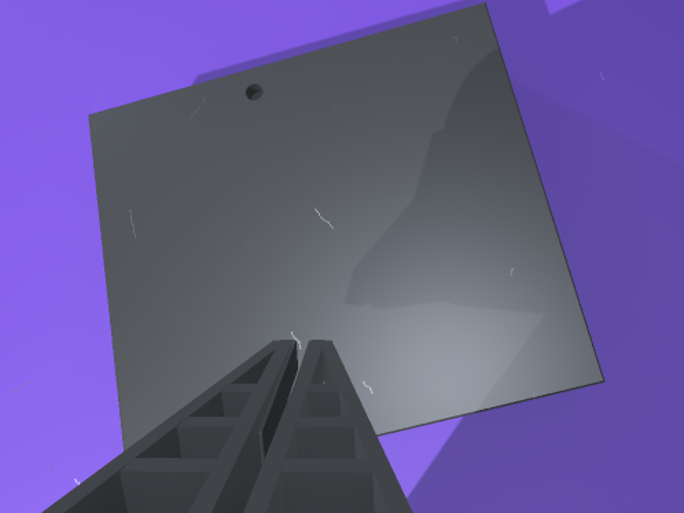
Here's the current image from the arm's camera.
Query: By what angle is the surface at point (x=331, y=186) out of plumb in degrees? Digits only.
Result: 90
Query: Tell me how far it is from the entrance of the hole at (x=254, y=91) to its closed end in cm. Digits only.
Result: 0.4
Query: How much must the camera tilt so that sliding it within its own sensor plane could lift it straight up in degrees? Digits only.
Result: 71
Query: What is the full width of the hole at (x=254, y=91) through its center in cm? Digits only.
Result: 0.5
